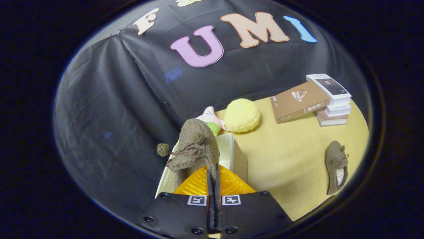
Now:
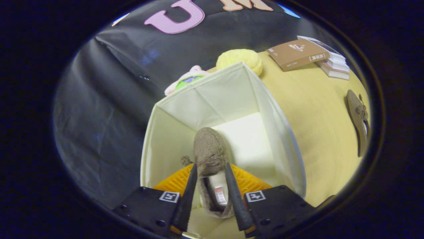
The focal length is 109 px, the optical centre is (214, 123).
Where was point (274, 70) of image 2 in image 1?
[270, 121]
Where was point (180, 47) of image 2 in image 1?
[201, 85]
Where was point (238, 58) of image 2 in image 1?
[239, 113]
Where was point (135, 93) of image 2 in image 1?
[157, 116]
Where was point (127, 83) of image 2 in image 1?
[151, 105]
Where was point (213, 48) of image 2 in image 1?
[228, 90]
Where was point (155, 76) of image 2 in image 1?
[176, 104]
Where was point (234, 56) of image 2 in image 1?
[237, 110]
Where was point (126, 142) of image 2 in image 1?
[140, 154]
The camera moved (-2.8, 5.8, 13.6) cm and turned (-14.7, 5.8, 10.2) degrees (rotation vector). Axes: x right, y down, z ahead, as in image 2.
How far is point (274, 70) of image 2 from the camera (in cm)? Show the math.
Same point in image 1: (270, 121)
Lens distortion: too large to triangulate
Estimated depth ≈ 31.3 cm
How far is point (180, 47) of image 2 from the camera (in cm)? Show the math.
Same point in image 1: (201, 85)
Lens distortion: too large to triangulate
Estimated depth ≈ 45.9 cm
